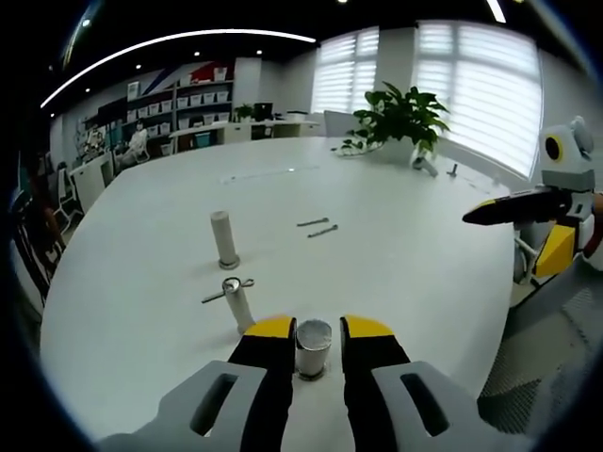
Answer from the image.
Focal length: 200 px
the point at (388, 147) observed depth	0.756 m
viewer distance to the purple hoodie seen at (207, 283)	not visible
